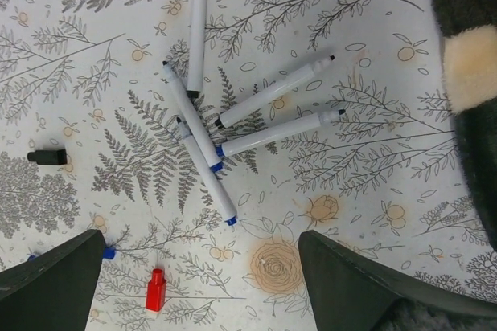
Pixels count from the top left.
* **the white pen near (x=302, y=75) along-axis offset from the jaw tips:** 11.5 centimeters
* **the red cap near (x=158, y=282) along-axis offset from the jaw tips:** 4.6 centimeters
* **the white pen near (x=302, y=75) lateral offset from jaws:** 6.3 centimeters to the right
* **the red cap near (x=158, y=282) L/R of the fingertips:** left
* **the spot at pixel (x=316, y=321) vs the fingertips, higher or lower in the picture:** lower
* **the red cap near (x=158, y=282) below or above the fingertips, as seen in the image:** below
